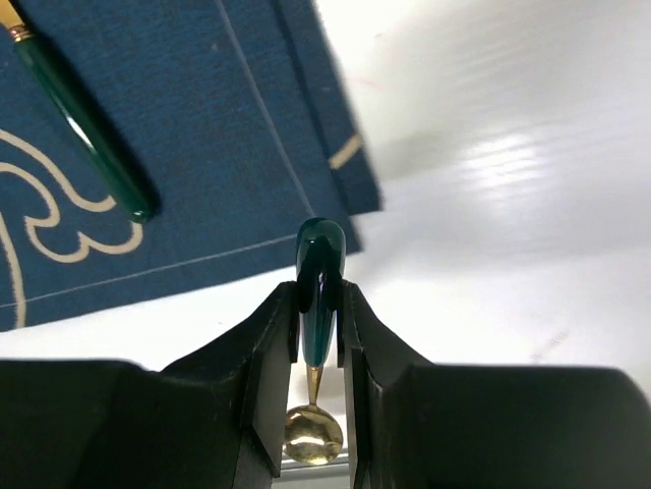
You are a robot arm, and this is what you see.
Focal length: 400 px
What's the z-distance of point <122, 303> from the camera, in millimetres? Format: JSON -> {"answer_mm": 224}
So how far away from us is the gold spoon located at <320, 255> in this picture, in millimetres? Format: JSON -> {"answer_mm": 137}
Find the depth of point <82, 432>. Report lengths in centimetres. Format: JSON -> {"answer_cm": 3}
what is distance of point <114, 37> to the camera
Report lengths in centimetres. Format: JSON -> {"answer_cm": 15}
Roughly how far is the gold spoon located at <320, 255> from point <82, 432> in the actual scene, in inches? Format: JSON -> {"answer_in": 4}
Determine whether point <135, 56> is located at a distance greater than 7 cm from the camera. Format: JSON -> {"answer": true}
